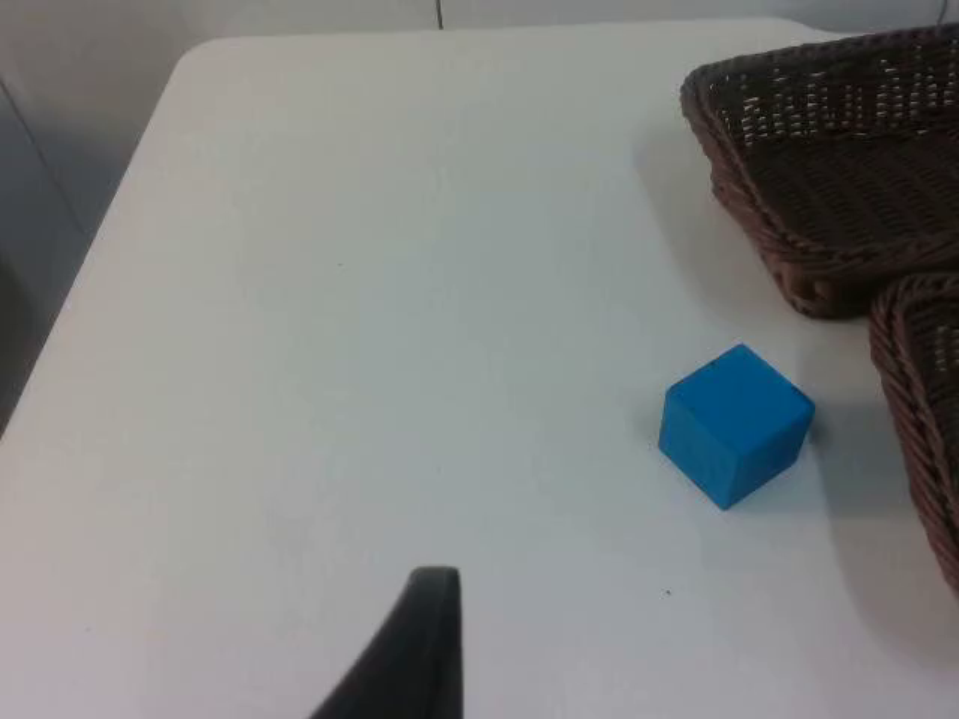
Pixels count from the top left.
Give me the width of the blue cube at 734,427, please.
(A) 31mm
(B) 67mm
B
